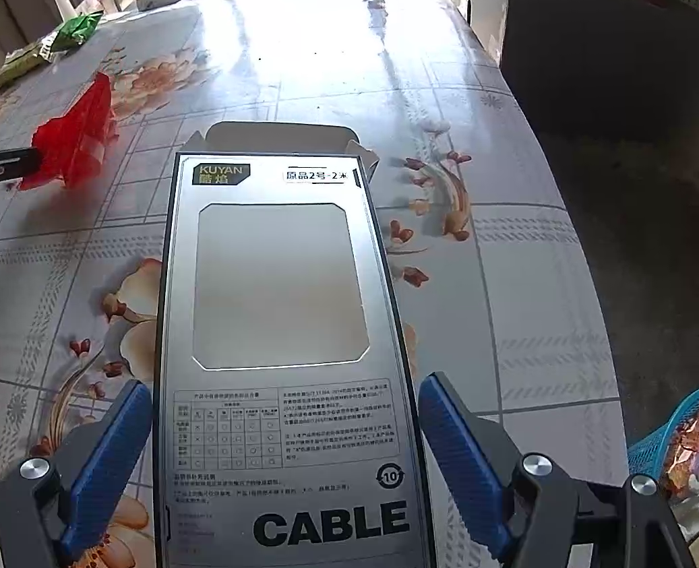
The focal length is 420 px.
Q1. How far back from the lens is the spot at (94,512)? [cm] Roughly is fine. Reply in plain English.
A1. The camera sees the spot at (94,512) at a depth of 6 cm.

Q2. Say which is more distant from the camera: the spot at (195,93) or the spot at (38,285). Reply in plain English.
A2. Given the spot at (195,93) and the spot at (38,285), the farther one from the lens is the spot at (195,93).

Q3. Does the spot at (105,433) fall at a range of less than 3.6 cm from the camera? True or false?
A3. False.

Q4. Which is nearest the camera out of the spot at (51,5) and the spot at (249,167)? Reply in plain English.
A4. In the depth comparison of the spot at (51,5) and the spot at (249,167), the closer one is the spot at (249,167).

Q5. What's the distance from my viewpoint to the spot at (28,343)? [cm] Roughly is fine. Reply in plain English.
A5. Along the camera's viewing axis, the spot at (28,343) is 16 cm out.

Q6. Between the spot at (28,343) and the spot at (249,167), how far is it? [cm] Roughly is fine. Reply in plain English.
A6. Measured in 3D, the distance from the spot at (249,167) to the spot at (28,343) is 14 cm.

